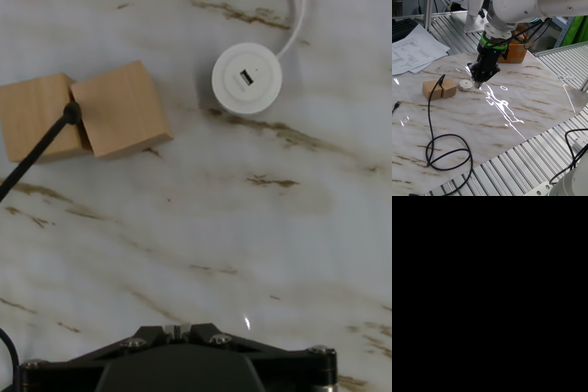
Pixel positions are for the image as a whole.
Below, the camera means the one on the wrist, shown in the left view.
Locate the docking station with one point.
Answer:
(245, 79)

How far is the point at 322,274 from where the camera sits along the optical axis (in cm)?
43.9

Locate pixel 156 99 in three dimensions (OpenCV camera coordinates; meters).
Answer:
(-0.032, -0.077, 0.392)

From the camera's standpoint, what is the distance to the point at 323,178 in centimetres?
43.7

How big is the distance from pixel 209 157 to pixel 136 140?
0.080 m

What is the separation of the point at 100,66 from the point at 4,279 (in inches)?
8.59

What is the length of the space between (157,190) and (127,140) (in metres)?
0.071

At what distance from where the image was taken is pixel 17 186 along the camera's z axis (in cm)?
45.6

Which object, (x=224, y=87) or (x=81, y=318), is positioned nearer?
(x=224, y=87)

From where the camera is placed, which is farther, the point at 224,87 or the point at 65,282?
the point at 65,282

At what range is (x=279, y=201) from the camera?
441mm

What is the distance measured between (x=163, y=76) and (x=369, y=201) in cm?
21.3

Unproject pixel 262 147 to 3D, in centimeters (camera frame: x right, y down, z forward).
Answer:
(6.0, -4.3, 44.0)

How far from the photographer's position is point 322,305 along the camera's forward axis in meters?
0.440

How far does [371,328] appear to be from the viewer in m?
0.437

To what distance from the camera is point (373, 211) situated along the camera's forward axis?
1.427 ft

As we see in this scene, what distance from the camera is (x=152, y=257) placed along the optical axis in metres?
0.450
